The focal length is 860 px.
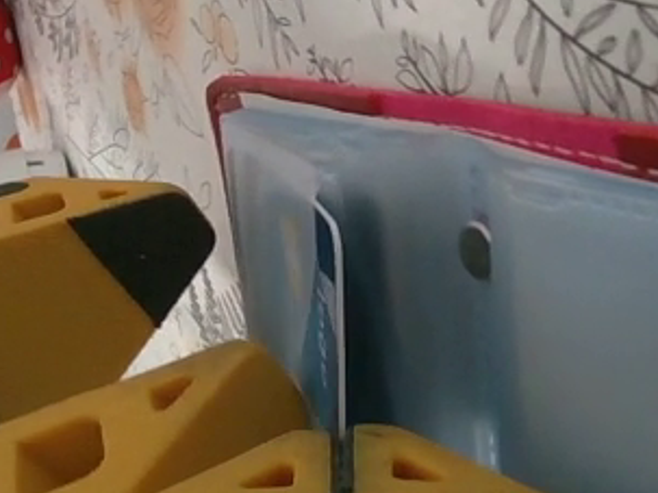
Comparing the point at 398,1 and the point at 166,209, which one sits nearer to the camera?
the point at 398,1

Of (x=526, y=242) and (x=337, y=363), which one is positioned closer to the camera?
(x=526, y=242)

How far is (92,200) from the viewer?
6.37 inches

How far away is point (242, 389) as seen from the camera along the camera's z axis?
0.364 ft

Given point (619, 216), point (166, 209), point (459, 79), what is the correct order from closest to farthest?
1. point (619, 216)
2. point (459, 79)
3. point (166, 209)

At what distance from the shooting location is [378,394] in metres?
0.110

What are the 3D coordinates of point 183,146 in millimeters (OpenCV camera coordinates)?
(-35, -24, 205)

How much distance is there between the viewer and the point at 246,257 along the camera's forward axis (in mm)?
145

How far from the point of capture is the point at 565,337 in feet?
0.257

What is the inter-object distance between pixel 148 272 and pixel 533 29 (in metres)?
0.104

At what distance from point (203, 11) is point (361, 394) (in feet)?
0.297

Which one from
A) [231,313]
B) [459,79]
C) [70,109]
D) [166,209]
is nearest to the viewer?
[459,79]

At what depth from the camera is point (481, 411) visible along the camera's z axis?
3.70 inches

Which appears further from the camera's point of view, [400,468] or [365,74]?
[365,74]

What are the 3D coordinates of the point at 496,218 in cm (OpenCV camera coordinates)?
(1.6, -0.3, 8.4)

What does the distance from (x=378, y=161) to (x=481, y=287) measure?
2.0 cm

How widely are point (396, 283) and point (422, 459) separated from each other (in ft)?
0.079

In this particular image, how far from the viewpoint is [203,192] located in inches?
7.84

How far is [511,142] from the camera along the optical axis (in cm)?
8.7

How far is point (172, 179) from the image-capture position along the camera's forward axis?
224 mm

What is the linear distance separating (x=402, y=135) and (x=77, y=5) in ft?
0.697

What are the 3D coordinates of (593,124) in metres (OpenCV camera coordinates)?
(0.024, -0.011, 0.077)
